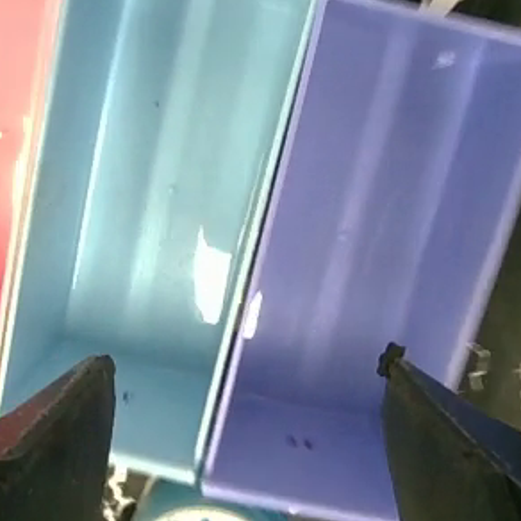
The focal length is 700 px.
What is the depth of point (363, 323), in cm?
30.0
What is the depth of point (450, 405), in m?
0.113
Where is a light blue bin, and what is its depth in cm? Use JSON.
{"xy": [182, 38], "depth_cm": 27.2}
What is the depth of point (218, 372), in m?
0.235
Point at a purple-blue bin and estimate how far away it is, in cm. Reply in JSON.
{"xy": [425, 109], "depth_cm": 27.4}
